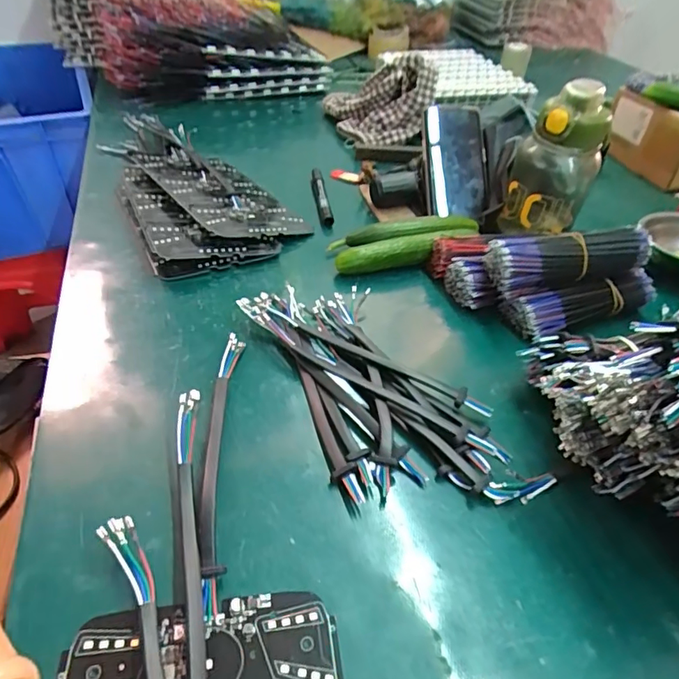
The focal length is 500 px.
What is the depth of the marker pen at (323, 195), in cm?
63.9
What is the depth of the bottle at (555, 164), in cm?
55.2
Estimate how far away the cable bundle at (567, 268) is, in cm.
47.8
